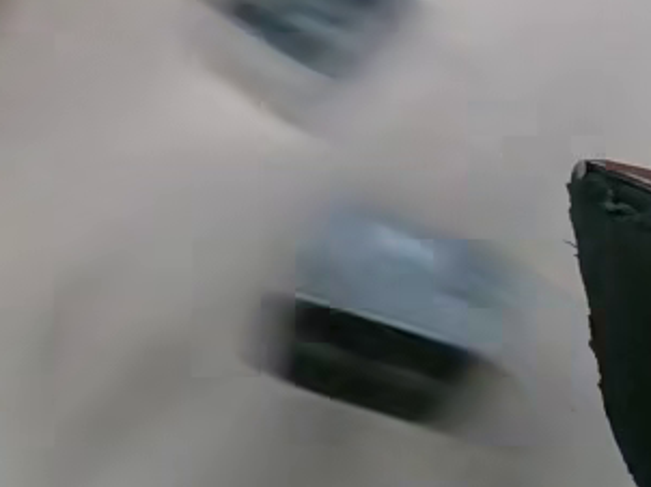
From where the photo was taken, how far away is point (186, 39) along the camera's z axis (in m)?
0.22

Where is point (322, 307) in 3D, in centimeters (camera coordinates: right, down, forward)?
(-0.1, 1.1, 15.3)

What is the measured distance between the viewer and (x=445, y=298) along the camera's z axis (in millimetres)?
156

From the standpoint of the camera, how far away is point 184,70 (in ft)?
0.70

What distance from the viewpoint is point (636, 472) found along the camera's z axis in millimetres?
93

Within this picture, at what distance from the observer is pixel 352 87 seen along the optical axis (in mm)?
217

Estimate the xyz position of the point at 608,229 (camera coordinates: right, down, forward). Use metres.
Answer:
(0.030, -0.002, 0.097)

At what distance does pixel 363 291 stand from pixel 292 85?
0.08 metres

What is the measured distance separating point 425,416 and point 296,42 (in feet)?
0.34

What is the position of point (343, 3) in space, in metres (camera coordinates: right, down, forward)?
(0.005, -0.066, 0.231)

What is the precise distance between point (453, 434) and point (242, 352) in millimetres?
42

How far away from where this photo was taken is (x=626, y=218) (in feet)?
0.31

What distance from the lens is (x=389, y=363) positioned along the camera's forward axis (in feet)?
0.54

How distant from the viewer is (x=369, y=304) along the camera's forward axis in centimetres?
15.4

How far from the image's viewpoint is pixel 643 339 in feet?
0.30
